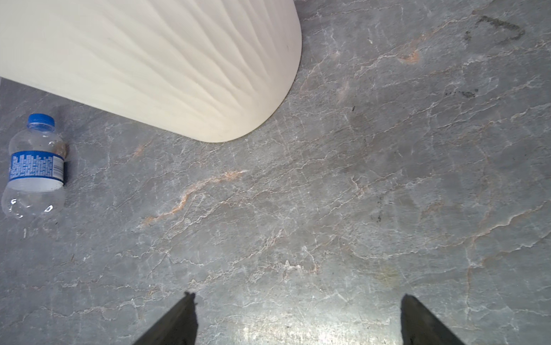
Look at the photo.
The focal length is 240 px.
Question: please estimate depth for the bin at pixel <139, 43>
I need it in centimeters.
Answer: roughly 14.7 centimeters

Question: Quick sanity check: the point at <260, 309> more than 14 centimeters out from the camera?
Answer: yes

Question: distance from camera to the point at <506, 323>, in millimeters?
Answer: roughly 179 millimeters

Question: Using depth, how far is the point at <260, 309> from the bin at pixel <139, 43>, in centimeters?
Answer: roughly 25.1 centimeters

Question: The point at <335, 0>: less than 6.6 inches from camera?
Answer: no

